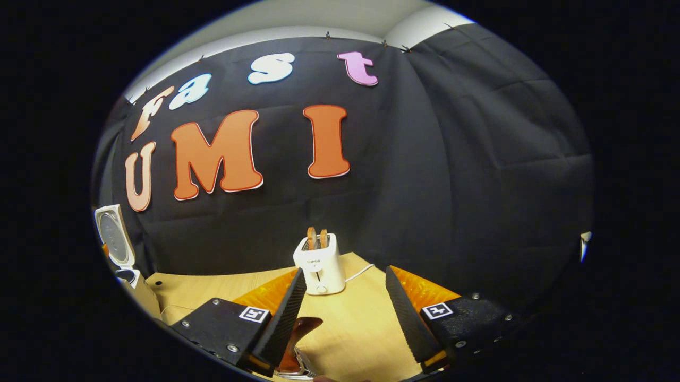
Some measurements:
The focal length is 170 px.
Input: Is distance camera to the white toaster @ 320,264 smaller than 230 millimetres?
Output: no
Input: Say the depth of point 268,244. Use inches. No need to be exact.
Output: Somewhere near 21 inches.
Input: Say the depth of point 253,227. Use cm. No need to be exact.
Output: 51 centimetres from the camera.
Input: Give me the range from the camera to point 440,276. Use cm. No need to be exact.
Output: Approximately 54 centimetres.
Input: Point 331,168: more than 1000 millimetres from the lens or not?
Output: no
